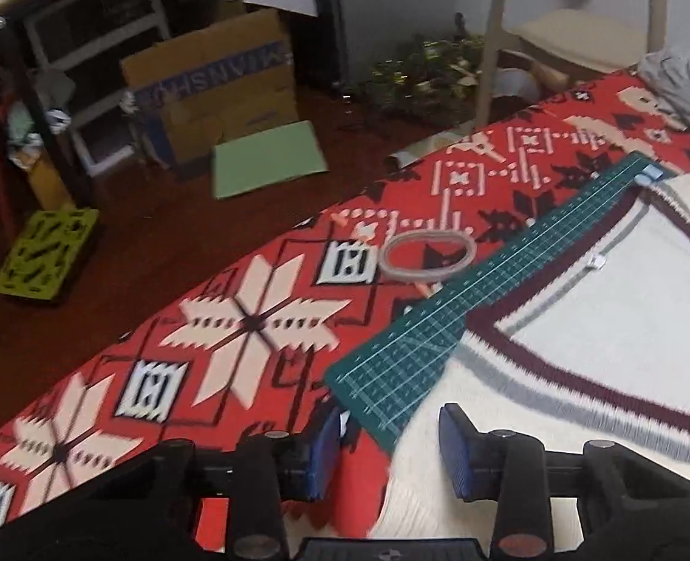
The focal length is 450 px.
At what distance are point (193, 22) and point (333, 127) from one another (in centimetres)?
64.2

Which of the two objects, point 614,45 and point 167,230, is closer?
point 614,45

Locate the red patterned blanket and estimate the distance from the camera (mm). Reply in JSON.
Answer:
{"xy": [246, 324], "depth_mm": 237}

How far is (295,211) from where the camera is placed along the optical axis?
110.2cm

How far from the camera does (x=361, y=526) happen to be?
0.521ft

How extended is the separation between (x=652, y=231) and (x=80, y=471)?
0.355 m

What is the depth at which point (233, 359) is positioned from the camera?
0.223 meters

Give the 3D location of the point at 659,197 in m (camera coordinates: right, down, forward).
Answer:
(0.214, -0.061, 0.254)

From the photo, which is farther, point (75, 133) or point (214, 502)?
point (75, 133)

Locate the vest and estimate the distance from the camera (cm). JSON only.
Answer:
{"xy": [635, 330], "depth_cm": 19.1}

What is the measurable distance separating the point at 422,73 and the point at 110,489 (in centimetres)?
147.7

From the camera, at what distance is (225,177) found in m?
1.239

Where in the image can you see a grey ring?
[428, 254]

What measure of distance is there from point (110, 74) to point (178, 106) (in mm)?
349

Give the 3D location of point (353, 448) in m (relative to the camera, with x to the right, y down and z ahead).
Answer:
(0.003, 0.071, 0.182)

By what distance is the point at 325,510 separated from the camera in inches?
6.50

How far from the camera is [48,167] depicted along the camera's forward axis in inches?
43.29

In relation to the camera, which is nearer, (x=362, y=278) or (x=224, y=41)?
(x=362, y=278)

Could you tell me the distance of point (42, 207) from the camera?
118.5cm

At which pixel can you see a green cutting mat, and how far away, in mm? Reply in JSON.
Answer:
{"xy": [489, 287], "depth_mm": 229}

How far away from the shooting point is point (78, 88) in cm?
122.3
